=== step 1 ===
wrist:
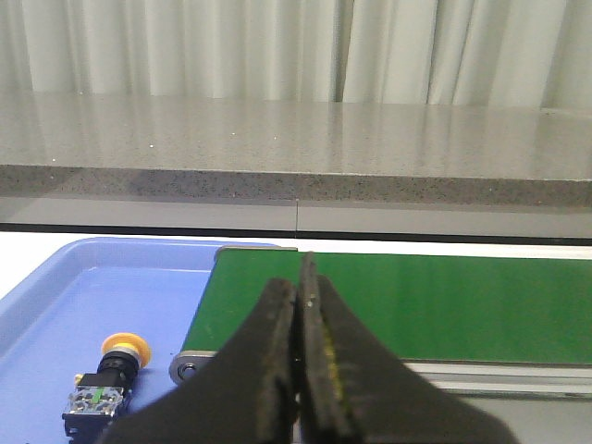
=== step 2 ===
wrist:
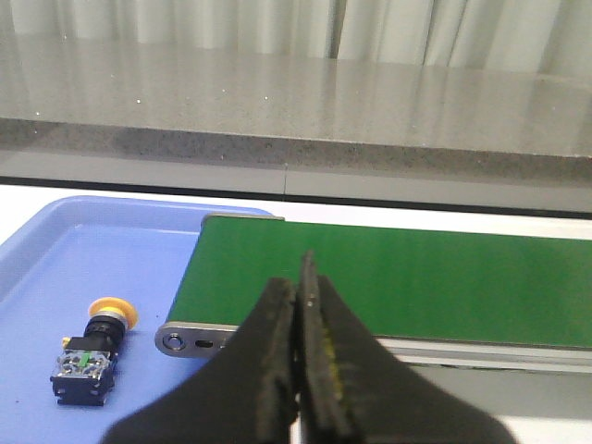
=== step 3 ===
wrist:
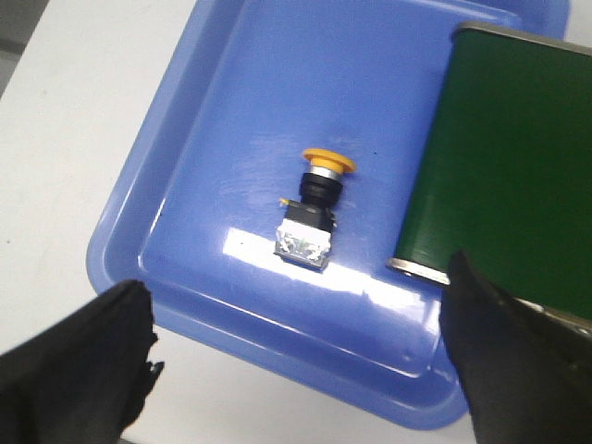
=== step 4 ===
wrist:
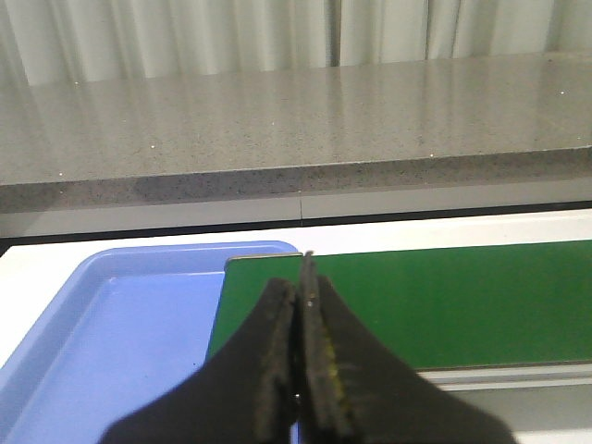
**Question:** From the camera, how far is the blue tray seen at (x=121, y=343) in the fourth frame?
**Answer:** It's roughly 0.458m from the lens.

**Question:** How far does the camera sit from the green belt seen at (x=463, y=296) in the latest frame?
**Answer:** 0.390m from the camera.

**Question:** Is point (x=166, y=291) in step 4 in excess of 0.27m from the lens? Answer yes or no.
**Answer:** yes

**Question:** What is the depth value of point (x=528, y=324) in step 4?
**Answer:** Approximately 0.355m.

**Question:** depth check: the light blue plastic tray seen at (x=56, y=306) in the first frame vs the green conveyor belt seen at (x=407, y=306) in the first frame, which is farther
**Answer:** The light blue plastic tray, I'd say.

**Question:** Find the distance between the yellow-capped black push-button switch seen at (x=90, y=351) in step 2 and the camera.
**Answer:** The depth is 0.331m.

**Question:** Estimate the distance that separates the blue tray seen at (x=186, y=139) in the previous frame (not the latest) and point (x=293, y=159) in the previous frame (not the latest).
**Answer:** Somewhere around 0.084m.

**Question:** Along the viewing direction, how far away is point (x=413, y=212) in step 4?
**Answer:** Somewhere near 0.638m.

